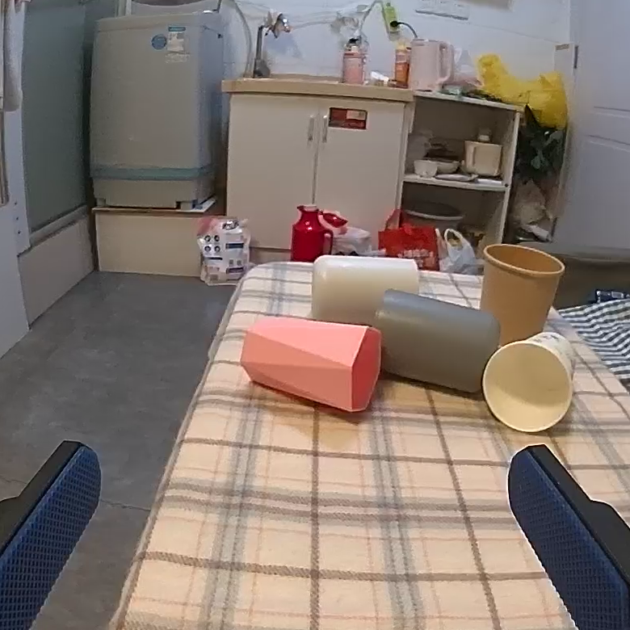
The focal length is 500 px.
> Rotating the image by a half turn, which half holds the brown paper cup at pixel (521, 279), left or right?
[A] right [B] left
[B]
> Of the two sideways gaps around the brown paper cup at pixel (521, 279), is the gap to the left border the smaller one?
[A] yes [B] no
[B]
